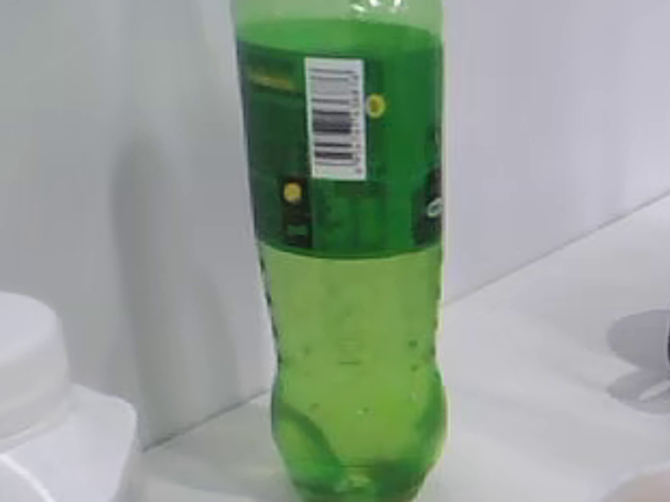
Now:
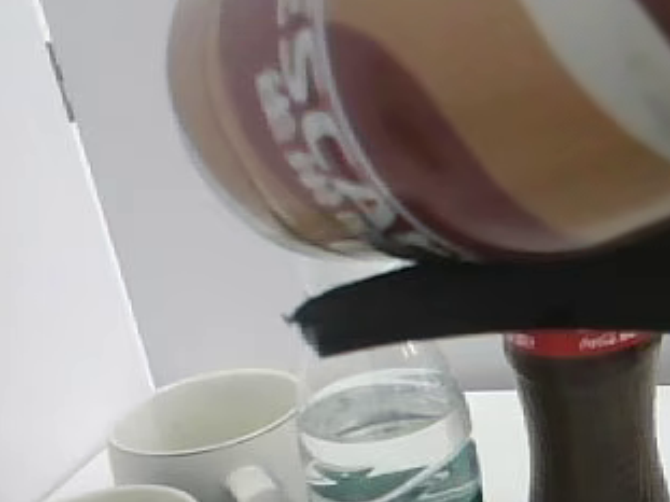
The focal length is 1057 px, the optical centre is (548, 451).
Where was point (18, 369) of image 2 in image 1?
[663, 93]
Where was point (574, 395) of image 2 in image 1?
out of view
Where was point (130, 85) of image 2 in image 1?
out of view
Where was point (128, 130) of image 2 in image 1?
out of view
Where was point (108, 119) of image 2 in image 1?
out of view
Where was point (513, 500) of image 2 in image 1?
out of view
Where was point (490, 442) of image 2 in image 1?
out of view
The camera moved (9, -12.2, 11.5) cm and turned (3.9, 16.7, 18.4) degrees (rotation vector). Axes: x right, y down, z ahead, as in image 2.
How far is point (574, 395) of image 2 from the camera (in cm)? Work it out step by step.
Match in image 1: out of view, so can't triangulate
Estimated depth ≈ 39.6 cm
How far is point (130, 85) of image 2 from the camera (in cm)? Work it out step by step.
Match in image 1: out of view, so can't triangulate
Estimated depth ≈ 61.6 cm
